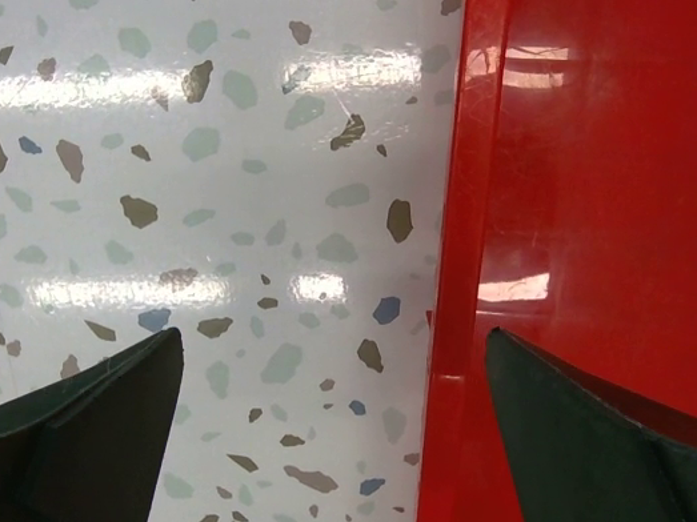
Work out how far the point at <120, 163> is from the camera's viewpoint. [inches] Roughly is fine.
10 inches.
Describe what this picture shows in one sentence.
Two dark gripper fingers are open on either side of the edge of a shiny red tray-like object, which rests on a glossy white surface with green, brown and blue flecks.
What is the distance between the camera and the red tray @ <460, 219>? [inches] Roughly is fine.
7 inches.
Determine whether the point at <389, 153> is positioned at a distance of less than 8 inches from the camera.
No.
Find the distance between the point at <372, 137> and the camera. [inches] Roughly is fine.
10 inches.
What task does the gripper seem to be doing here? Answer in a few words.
Gripping the tray's edge
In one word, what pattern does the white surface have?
Terrazzo
